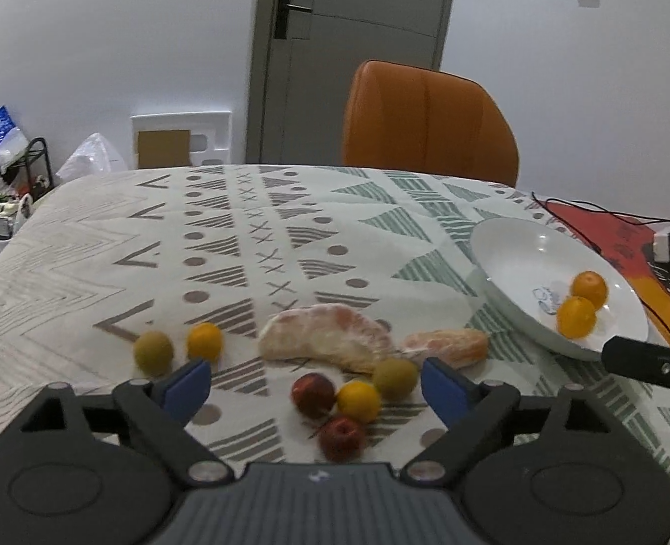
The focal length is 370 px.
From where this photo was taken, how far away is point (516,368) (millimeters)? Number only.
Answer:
244
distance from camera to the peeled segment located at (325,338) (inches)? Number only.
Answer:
9.2
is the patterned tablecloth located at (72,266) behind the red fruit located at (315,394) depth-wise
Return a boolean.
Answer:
true
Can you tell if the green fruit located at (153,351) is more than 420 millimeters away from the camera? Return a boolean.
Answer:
false
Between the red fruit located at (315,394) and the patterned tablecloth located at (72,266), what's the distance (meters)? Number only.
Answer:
0.237
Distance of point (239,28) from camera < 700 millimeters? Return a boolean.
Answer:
false
